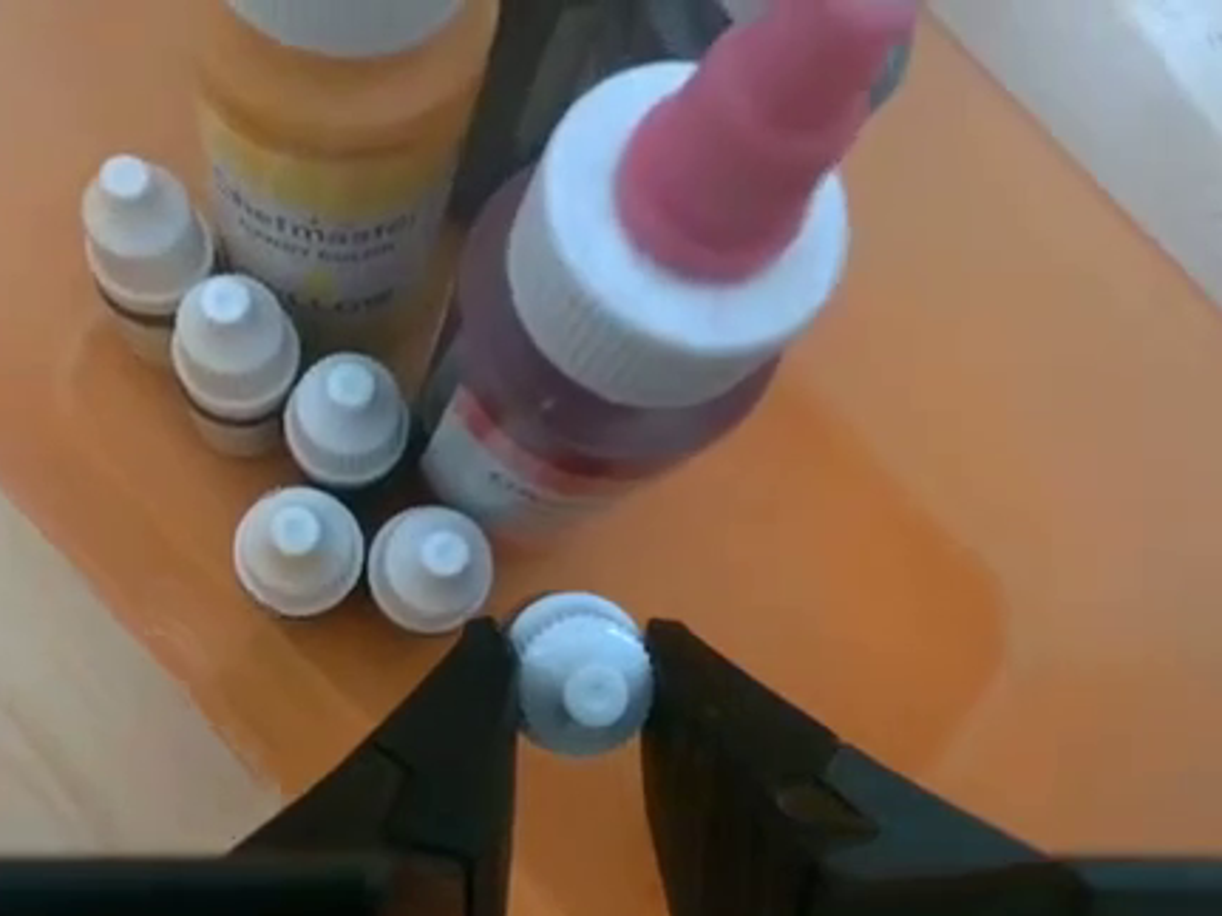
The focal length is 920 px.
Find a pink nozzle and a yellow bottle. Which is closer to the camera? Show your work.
Pink nozzle: pixel (738, 146), depth ≈ 6.3 cm
Yellow bottle: pixel (341, 80), depth ≈ 9.4 cm
Depths: 6.3 < 9.4
Closer: pink nozzle
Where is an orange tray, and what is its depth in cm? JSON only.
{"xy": [1039, 537], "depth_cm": 18.7}
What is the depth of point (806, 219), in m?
0.075
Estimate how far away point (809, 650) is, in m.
0.170
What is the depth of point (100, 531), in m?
0.147
